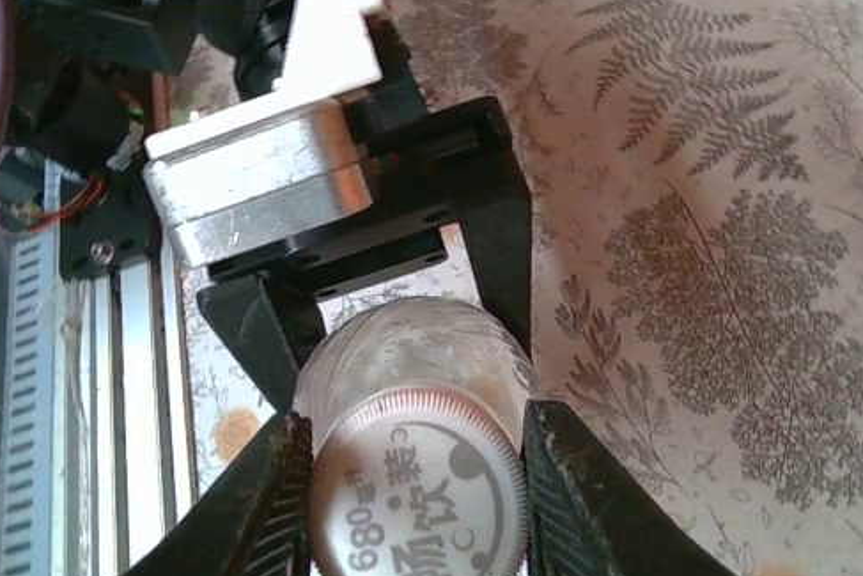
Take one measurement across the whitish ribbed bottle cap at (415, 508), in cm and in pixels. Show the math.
Actual span ≈ 2.0 cm
Edge pixels: (310, 508), (525, 508)
Apparent span = 525 - 310 = 215 px
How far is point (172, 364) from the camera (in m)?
0.401
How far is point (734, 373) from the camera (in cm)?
30.9
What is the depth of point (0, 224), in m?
0.490
